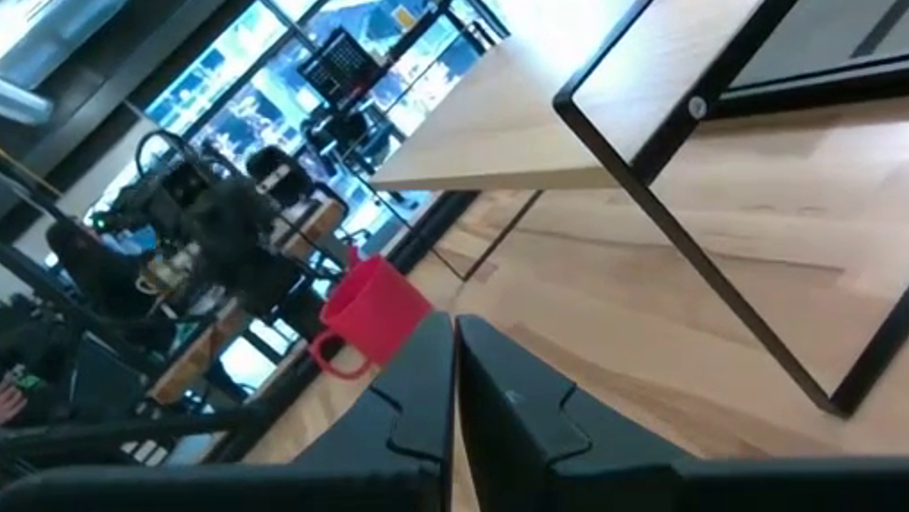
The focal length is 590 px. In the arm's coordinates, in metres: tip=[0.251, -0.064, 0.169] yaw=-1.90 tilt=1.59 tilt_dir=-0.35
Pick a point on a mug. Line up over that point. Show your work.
Mug: at (374, 315)
Going straight down, the gripper lands: below the image
Error right in the image ≈ -0.161 m
Error up in the image ≈ 0.386 m
Image right, in the arm's axes = (cos(yaw), sin(yaw)) = (cos(-1.90), sin(-1.90)) = (-0.323, -0.946)
Image up, in the arm's axes = (-sin(yaw), cos(yaw)) = (0.946, -0.323)
Move = error right × image right + error up × image up = -0.161 × (-0.323, -0.946) + 0.386 × (0.946, -0.323) = (0.417, 0.028) m
New position = tip + move = (0.251, -0.064) + (0.417, 0.028) = (0.668, -0.036) m
Distance to move = √(0.417² + 0.028²) = 0.418 m
Lined up to begin with (within 0.02 m)? 0.418 ≥ 0.02, so no
